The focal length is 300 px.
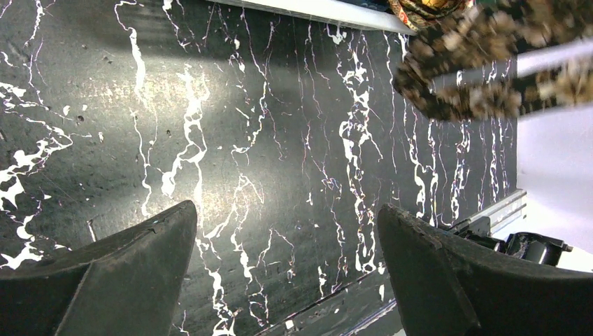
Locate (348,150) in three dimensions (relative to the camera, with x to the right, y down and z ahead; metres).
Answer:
(0.073, -0.026, 0.386)

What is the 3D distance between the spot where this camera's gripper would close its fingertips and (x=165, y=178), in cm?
15.8

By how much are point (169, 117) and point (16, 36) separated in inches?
4.32

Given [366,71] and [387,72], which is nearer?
[366,71]

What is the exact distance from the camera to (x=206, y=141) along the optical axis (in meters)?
0.282

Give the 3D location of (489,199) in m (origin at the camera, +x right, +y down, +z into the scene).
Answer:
(0.414, 0.060, 0.626)

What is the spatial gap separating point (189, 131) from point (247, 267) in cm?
15.1

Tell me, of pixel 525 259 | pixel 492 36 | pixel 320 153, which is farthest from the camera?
pixel 525 259

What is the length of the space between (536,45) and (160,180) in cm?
29.6

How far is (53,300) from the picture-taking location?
0.059 m

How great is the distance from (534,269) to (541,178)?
31.85 inches

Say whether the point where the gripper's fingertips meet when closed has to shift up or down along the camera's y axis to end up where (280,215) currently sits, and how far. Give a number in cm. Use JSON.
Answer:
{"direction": "down", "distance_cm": 3.2}

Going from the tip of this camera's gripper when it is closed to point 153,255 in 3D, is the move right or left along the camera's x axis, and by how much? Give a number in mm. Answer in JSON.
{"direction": "left", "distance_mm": 44}

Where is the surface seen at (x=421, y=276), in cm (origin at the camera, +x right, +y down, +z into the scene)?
(4.3, 3.5, 10.0)

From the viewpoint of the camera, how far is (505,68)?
619mm

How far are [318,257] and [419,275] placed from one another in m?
0.280

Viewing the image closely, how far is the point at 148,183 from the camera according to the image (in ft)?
0.843

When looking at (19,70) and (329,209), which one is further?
(329,209)

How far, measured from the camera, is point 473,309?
72 millimetres

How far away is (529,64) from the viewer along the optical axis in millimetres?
649

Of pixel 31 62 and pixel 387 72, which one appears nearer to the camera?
pixel 31 62

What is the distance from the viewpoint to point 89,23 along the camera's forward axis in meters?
0.224

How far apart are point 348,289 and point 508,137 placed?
52.2 cm

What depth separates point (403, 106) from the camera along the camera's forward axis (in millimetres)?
442

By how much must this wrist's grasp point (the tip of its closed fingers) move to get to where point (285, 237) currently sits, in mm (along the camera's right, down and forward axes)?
(-4, 58, 193)

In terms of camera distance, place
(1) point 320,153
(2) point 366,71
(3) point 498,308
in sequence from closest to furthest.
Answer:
1. (3) point 498,308
2. (1) point 320,153
3. (2) point 366,71

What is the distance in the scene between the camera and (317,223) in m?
0.367
